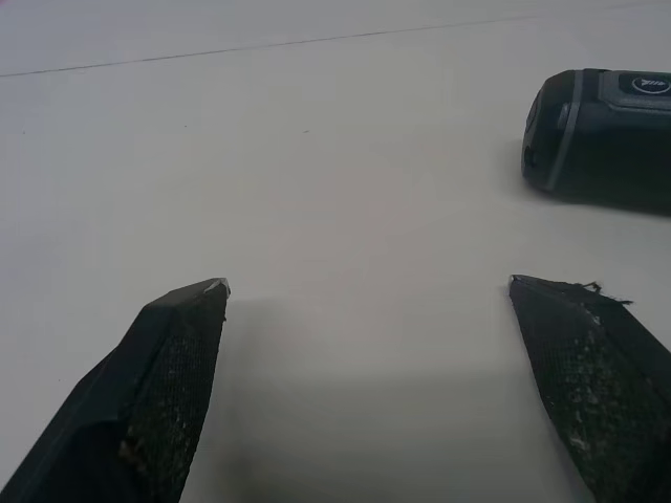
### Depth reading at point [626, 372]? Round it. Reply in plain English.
Point [626, 372] appears at a camera distance of 6 centimeters.

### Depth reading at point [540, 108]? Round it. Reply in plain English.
Point [540, 108] appears at a camera distance of 12 centimeters.

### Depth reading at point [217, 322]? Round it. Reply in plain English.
Point [217, 322] appears at a camera distance of 9 centimeters.

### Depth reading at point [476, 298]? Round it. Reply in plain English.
Point [476, 298] appears at a camera distance of 11 centimeters.

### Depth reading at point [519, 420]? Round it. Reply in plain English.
Point [519, 420] appears at a camera distance of 9 centimeters.

